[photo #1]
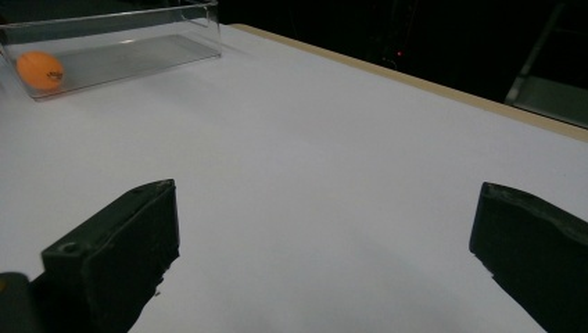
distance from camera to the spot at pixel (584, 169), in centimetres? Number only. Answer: 27.6
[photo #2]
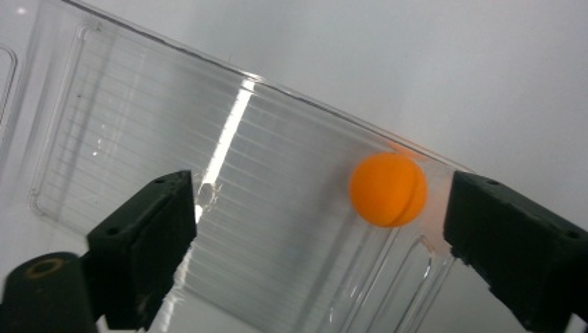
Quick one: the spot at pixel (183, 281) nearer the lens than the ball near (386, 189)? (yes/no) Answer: No.
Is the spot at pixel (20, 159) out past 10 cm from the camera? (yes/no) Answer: Yes.
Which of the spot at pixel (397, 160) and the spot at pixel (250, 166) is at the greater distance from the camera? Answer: spot at pixel (250, 166)
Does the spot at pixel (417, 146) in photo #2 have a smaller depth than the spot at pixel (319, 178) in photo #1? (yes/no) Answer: Yes.
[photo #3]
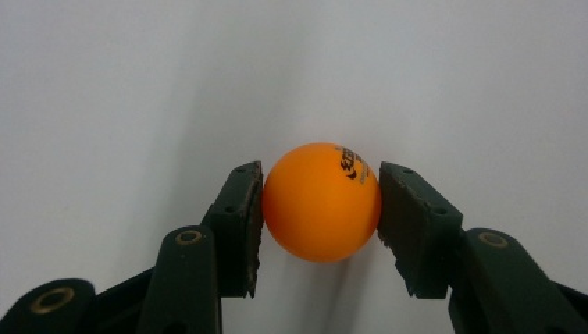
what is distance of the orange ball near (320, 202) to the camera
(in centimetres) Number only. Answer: 7.9
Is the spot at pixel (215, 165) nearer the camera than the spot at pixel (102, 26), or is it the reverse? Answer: spot at pixel (215, 165)
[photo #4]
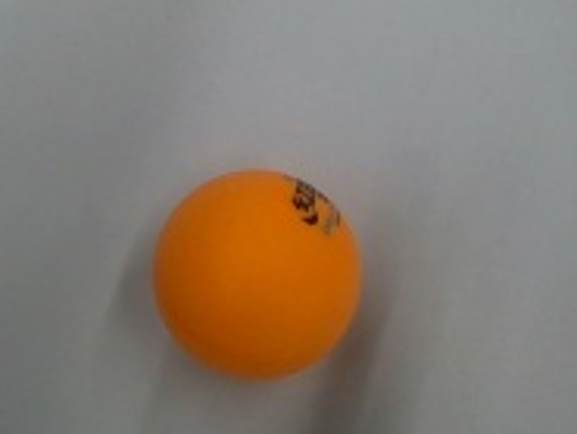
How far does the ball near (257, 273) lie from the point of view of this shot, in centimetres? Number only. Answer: 12.2
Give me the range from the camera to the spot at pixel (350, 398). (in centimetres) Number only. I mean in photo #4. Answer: 15.5
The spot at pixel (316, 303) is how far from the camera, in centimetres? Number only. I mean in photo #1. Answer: 16.6
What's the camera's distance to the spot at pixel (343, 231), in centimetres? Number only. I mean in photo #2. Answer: 20.0
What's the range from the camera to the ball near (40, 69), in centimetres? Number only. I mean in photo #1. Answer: 32.9
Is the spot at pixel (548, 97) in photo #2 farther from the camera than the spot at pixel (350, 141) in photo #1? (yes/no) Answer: No.
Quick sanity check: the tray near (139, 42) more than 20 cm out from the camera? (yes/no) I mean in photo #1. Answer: Yes.
